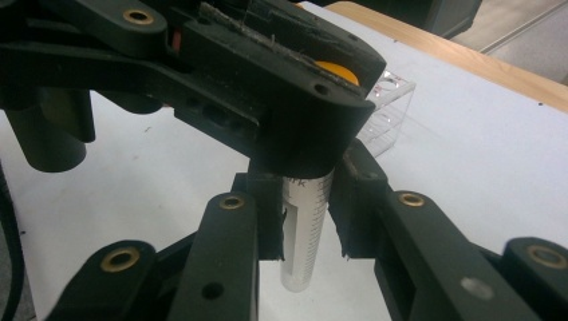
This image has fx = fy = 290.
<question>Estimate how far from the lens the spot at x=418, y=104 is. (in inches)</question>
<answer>13.2</answer>
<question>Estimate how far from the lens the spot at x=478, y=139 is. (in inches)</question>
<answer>11.7</answer>
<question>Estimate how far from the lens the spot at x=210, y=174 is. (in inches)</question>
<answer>10.8</answer>
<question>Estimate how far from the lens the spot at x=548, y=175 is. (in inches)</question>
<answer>10.4</answer>
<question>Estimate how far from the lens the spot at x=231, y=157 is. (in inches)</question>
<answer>11.3</answer>
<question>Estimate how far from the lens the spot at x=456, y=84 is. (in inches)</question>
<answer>14.1</answer>
